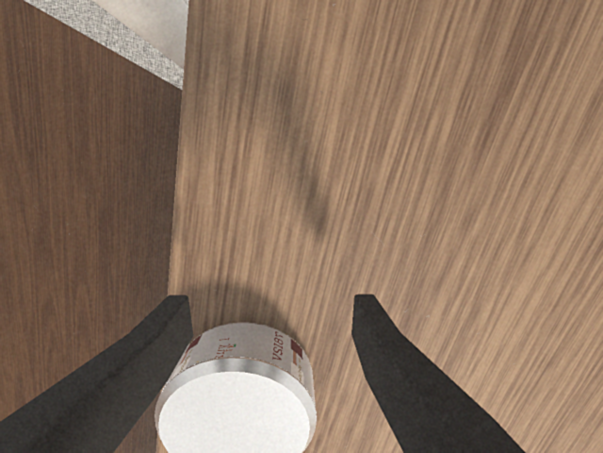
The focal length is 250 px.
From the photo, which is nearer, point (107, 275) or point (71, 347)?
point (71, 347)

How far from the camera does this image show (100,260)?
24.34 inches

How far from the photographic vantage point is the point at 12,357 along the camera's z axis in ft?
1.446

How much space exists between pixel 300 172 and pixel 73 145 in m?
0.573

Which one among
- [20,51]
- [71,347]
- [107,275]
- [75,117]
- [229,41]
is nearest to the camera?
[229,41]

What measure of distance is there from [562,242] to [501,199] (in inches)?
1.92

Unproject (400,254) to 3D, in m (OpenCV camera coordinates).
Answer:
(0.057, 0.016, 0.144)

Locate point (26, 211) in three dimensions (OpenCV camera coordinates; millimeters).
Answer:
(-455, -24, 417)

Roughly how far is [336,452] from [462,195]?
201mm

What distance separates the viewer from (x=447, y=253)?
14.4 cm

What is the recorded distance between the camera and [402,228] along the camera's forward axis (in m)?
0.139

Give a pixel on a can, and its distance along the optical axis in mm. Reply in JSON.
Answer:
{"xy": [238, 394], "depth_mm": 123}

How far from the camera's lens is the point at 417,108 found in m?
0.122

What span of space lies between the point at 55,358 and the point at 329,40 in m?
0.774

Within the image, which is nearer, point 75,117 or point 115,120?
point 75,117

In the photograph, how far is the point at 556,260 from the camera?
0.148 meters

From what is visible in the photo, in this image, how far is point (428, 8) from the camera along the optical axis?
0.111 meters

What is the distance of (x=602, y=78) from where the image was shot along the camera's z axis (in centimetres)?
12.1
